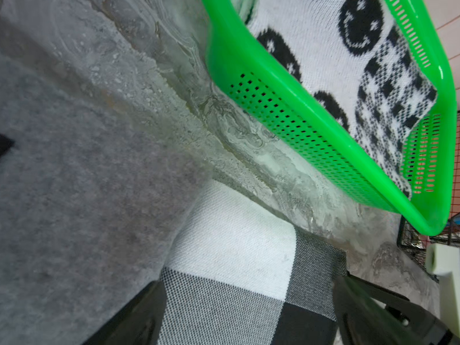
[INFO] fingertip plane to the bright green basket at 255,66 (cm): 6.8
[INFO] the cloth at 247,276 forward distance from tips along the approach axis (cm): 5.8
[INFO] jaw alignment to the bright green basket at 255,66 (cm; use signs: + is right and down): (+0.3, -9.0)
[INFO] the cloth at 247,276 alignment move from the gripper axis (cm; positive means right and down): (-0.2, +7.0)
